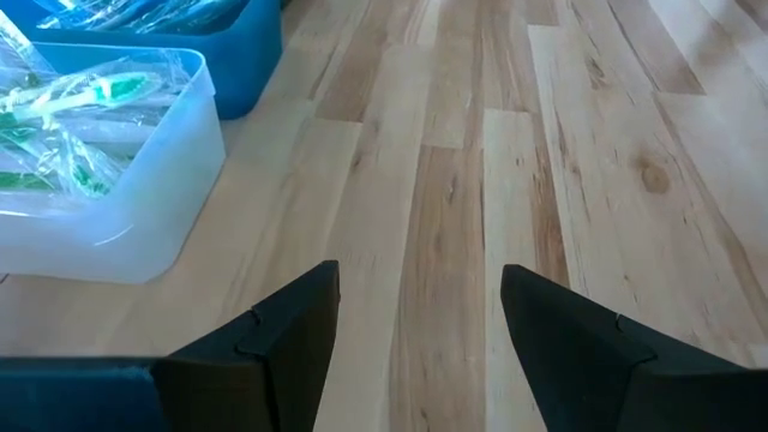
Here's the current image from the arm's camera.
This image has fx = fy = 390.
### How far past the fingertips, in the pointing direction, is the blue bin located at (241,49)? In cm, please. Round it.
Approximately 18 cm.

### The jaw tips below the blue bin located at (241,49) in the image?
Yes.

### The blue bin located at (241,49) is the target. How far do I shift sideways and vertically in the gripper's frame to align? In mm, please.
Left 107 mm; up 74 mm.

